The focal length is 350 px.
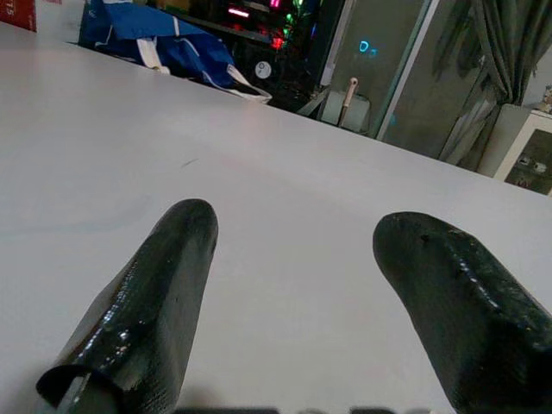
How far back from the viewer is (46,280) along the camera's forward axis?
171 mm

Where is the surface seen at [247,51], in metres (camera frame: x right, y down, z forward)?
(-0.082, -0.443, 1.007)

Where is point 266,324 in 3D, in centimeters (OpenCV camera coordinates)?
(-0.5, 6.2, 18.2)

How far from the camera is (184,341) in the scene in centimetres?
7.6

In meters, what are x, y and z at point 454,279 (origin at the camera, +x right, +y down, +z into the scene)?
(0.036, 0.015, 0.070)

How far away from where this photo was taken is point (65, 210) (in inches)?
8.94

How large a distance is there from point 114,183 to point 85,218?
0.192 ft

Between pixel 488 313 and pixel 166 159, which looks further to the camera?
pixel 166 159

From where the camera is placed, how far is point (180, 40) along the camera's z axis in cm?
87.4

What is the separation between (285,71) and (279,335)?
97.4 cm

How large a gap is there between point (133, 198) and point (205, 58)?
0.76 metres

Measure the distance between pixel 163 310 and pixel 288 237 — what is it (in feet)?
0.70

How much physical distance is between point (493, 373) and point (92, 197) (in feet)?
0.84

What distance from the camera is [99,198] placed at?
25.1 centimetres

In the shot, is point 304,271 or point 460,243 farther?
point 304,271

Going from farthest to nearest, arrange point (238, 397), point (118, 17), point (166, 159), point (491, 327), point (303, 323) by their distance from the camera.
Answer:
point (118, 17)
point (166, 159)
point (303, 323)
point (238, 397)
point (491, 327)

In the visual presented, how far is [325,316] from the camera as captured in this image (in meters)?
0.20

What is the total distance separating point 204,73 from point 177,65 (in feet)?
0.25

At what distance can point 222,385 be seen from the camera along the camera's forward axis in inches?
5.69

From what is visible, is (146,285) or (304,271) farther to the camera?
(304,271)

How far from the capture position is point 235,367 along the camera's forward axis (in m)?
0.15

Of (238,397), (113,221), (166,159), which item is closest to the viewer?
(238,397)

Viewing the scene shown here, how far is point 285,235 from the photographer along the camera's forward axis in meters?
0.27
